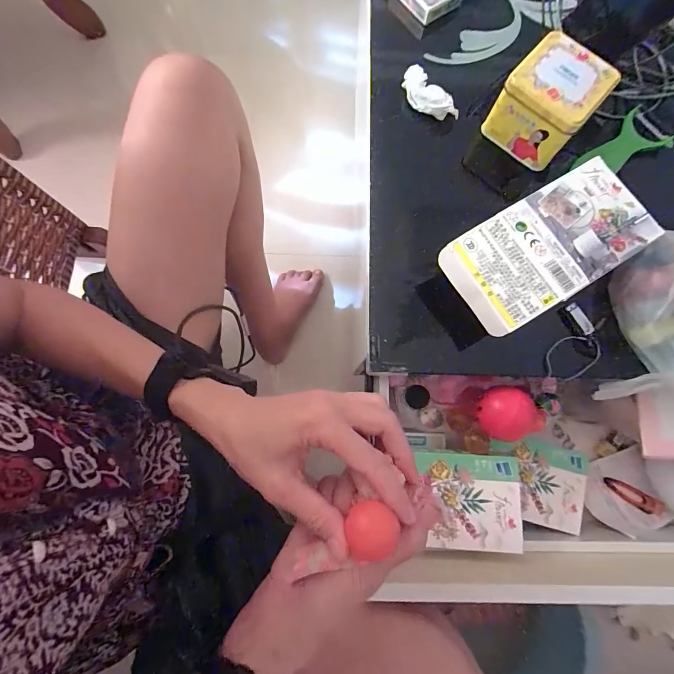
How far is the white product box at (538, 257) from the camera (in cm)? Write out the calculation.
Opposite edges: (462, 298), (633, 195)
Physical size ≈ 19.2 cm
Size in the image = √((633 - 462)² + (298 - 195)²) = 200 px
Focal length ≈ 350 px
Distance from the camera = focal length · physical size / size in the image = 350 · 19.2 / 200 = 33.6 cm
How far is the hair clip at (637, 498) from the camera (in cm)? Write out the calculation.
Opposite edges: (602, 480), (663, 512)
Physical size ≈ 9.2 cm
Size in the image = √((663 - 602)² + (512 - 480)²) = 69 px
Distance from the camera = focal length · physical size / size in the image = 350 · 9.2 / 69 = 46.7 cm
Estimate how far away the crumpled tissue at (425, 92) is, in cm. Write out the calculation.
Opposite edges: (406, 70), (456, 119)
Physical size ≈ 8.3 cm
Size in the image = √((456 - 406)² + (119 - 70)²) = 70 px
Distance from the camera = focal length · physical size / size in the image = 350 · 8.3 / 70 = 41.5 cm
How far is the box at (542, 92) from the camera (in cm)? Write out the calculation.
Opposite edges: (588, 49), (502, 150)
Physical size ≈ 14.5 cm
Size in the image = √((588 - 502)² + (150 - 49)²) = 133 px
Distance from the camera = focal length · physical size / size in the image = 350 · 14.5 / 133 = 38.2 cm
